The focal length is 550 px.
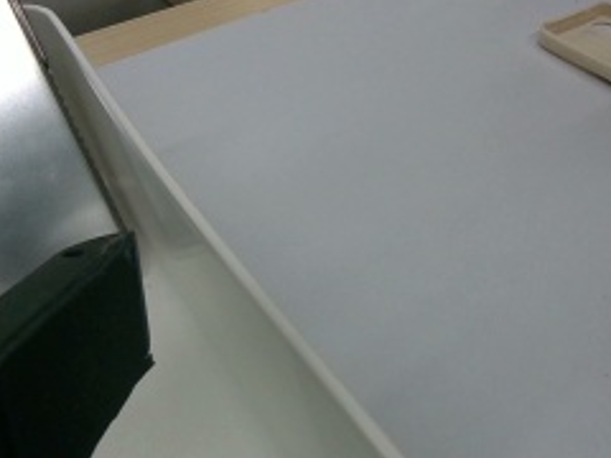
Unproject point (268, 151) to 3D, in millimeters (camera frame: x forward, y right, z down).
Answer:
(312, -20, -44)

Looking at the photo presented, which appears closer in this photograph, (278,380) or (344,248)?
(278,380)

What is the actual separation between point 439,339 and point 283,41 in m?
0.26

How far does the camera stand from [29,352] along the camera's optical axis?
6.8cm

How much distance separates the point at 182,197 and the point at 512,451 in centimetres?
14.2

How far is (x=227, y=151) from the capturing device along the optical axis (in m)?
0.31

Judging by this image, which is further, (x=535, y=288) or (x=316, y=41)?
(x=316, y=41)

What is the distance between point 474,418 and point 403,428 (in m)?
0.03

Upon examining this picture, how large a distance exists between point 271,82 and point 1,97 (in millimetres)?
169

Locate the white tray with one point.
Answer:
(235, 329)

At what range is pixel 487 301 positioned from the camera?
0.23 m

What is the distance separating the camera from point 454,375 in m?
0.21

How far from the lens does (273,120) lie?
0.33 metres

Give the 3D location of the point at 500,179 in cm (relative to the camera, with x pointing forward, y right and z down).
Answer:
(28.7, 10.4, -2.7)

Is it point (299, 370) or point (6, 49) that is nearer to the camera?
point (299, 370)

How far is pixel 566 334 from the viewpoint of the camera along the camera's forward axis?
221 mm

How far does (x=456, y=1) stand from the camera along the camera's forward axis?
0.43 m

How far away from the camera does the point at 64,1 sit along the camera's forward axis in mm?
1976
